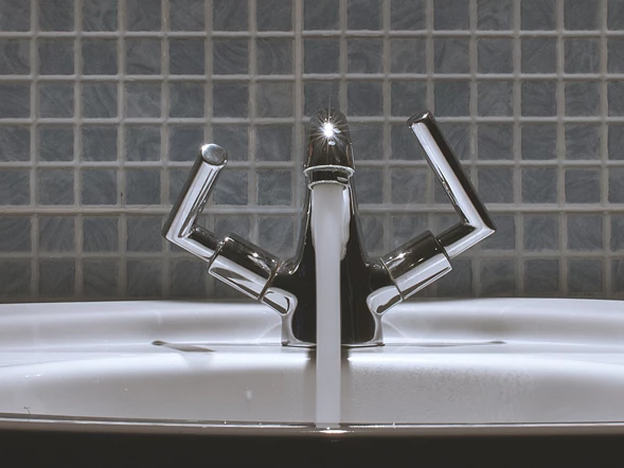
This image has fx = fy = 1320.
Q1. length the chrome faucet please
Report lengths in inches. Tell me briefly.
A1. The estimated length of the chrome faucet is 7.0 inches.

